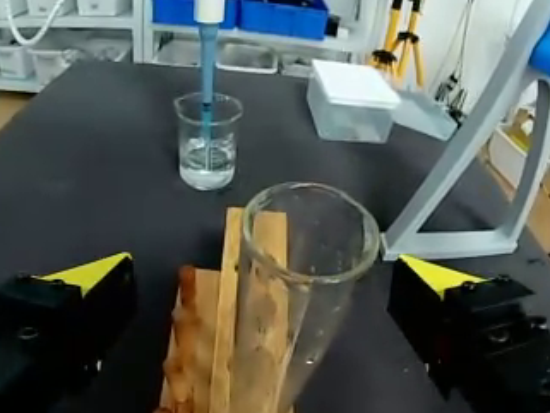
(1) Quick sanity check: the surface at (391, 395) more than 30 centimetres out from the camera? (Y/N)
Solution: N.
